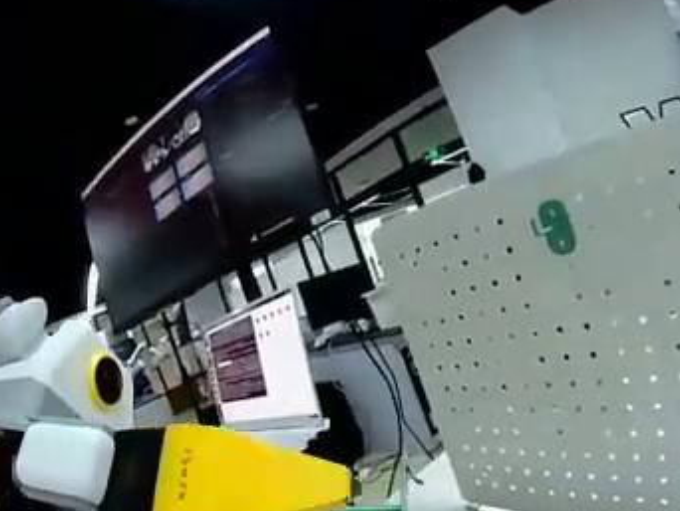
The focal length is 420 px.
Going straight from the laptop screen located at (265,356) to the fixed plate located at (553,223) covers 605 mm.
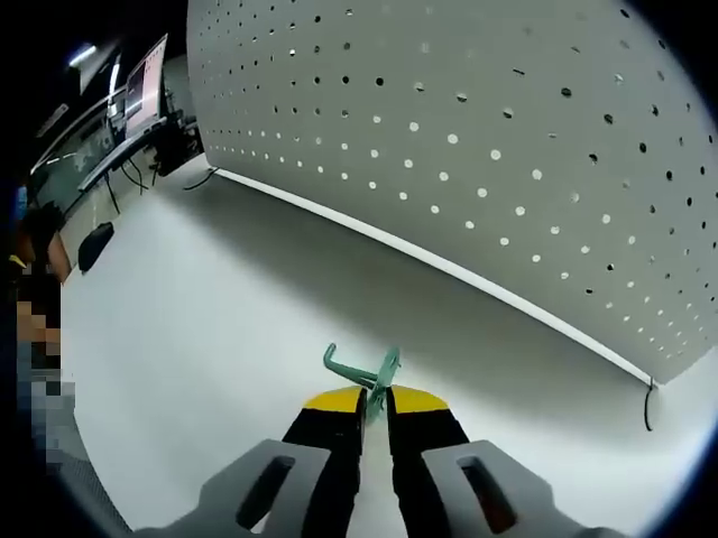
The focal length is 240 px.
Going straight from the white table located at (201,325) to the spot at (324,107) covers 185 mm.
